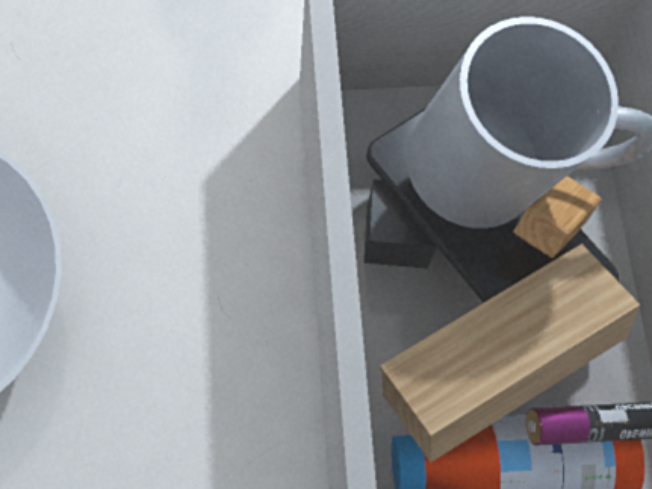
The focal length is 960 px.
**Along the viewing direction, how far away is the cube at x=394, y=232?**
approx. 54.2 centimeters

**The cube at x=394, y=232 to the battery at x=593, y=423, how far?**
approx. 14.4 centimeters

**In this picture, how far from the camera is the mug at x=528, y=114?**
approx. 50.7 centimeters

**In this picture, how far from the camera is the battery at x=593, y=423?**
approx. 48.3 centimeters

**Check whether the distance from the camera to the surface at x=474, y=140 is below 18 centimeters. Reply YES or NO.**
NO

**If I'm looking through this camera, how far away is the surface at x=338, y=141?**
approx. 47.1 centimeters

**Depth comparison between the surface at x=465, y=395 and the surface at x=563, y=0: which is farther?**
the surface at x=563, y=0

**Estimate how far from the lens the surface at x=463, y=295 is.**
approx. 57.1 centimeters

